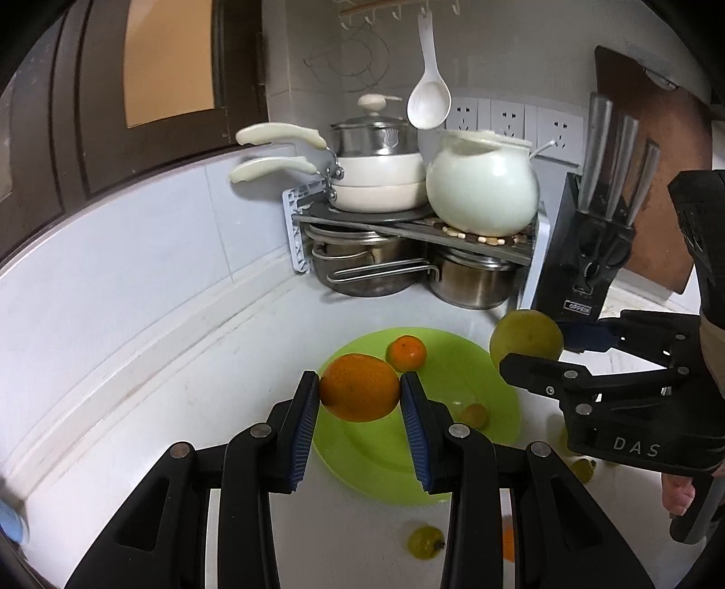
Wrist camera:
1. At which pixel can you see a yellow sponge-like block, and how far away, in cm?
I don't see any yellow sponge-like block in this image.
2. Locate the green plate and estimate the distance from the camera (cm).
(453, 357), 31.7 cm
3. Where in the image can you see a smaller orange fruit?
(474, 414)
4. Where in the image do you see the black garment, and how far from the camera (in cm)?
The camera can't see the black garment from here.
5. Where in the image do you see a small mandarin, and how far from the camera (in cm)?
(407, 351), 29.9 cm
